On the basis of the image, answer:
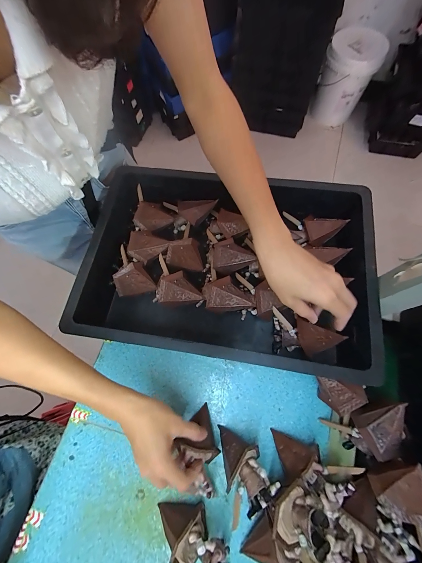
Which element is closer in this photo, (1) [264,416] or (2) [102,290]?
(1) [264,416]

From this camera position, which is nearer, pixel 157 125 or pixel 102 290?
pixel 102 290

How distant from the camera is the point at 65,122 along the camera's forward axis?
189mm

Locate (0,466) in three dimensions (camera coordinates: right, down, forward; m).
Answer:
(-0.403, 0.354, 0.440)

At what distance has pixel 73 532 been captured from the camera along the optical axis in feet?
1.08

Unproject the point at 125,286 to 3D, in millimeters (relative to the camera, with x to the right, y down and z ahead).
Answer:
(-145, 9, 389)

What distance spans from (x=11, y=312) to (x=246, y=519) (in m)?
0.42

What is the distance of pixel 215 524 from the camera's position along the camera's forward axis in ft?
1.06

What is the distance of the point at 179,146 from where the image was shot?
154.8 centimetres

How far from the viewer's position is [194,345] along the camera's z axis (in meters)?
0.32

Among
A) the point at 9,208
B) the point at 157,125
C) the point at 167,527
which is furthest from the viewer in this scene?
the point at 157,125

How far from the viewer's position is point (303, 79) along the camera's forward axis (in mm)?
1158

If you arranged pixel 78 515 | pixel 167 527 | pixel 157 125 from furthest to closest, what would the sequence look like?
pixel 157 125
pixel 78 515
pixel 167 527

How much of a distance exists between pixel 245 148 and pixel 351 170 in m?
1.45

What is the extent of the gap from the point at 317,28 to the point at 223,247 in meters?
1.32

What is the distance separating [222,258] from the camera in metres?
0.40

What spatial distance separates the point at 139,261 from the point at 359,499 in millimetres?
458

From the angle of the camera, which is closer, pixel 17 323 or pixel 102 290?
pixel 17 323

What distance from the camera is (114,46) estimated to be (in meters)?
0.14

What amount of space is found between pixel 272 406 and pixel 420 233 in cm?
141.6

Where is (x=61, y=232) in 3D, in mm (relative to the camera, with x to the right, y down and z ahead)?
(-302, -99, 466)

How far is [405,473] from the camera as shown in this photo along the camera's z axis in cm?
25.9

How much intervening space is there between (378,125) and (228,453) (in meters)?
1.74
